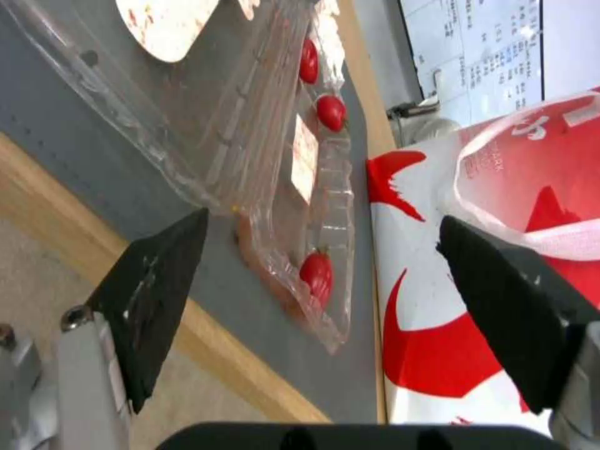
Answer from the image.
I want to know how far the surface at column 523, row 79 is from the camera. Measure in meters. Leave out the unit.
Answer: 2.62
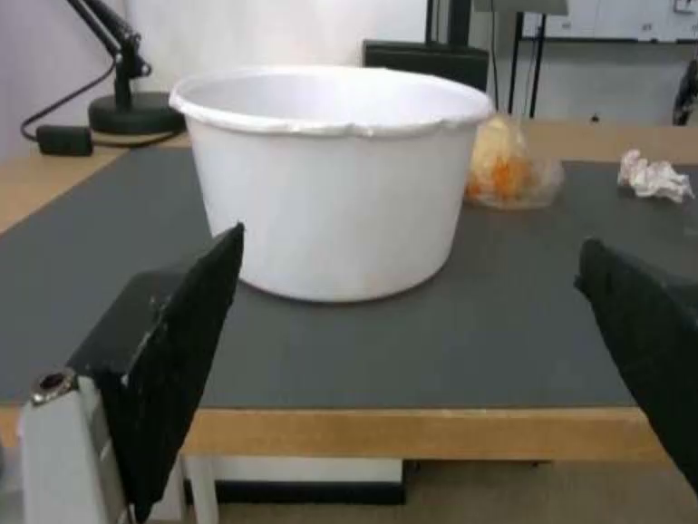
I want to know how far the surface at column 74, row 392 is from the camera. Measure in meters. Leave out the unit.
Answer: 0.08
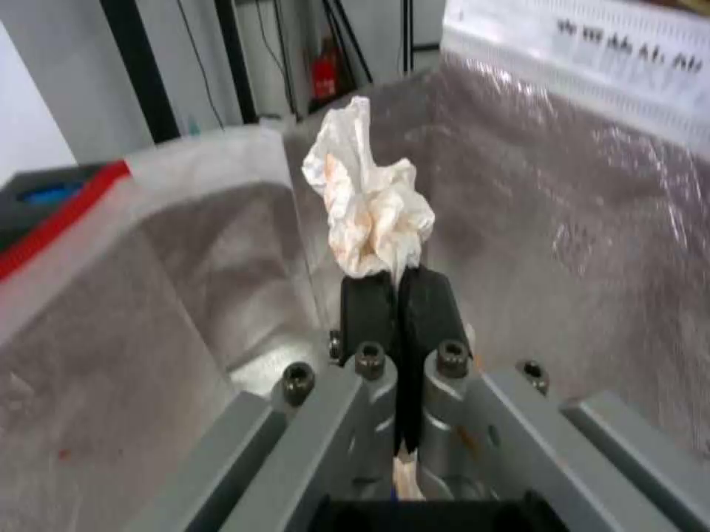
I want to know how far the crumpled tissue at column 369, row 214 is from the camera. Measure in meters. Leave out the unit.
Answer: 0.13
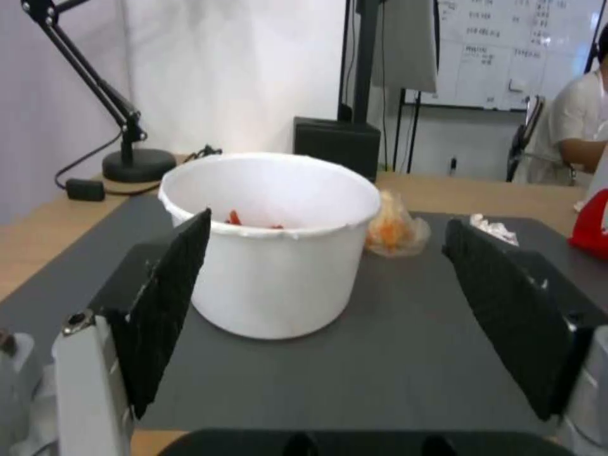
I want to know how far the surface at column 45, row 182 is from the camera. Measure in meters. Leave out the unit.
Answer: 0.80
